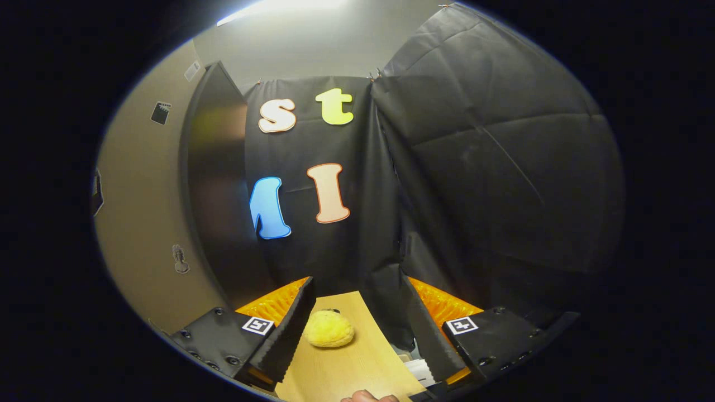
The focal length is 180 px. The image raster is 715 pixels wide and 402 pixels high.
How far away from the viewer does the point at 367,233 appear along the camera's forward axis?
885 millimetres

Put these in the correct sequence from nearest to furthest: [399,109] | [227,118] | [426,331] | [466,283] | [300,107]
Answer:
[426,331], [227,118], [466,283], [399,109], [300,107]

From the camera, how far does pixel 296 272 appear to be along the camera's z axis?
0.782m

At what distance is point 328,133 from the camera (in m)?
0.802

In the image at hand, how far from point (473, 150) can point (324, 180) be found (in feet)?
2.094

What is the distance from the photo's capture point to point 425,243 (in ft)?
2.384

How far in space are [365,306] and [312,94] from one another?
1.202 metres

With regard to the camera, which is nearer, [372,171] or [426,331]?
[426,331]

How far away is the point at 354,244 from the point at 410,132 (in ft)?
2.135

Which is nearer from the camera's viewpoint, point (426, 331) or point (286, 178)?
point (426, 331)

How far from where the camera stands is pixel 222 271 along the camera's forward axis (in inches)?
9.86

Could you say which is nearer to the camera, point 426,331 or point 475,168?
point 426,331

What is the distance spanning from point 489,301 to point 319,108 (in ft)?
3.816

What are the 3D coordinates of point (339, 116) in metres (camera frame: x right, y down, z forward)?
(-0.098, -0.518, 0.812)

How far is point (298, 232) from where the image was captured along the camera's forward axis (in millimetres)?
782

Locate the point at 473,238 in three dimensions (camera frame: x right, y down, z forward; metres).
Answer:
(0.327, 0.107, 0.418)

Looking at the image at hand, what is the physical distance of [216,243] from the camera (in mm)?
259

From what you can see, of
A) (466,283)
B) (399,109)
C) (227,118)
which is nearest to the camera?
(227,118)

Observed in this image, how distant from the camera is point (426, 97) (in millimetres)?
459

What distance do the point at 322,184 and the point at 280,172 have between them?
8.14 inches

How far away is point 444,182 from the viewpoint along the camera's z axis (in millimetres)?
496

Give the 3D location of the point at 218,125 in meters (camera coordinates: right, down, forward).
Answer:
(-0.318, -0.207, 0.270)

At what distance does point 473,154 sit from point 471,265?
364 mm
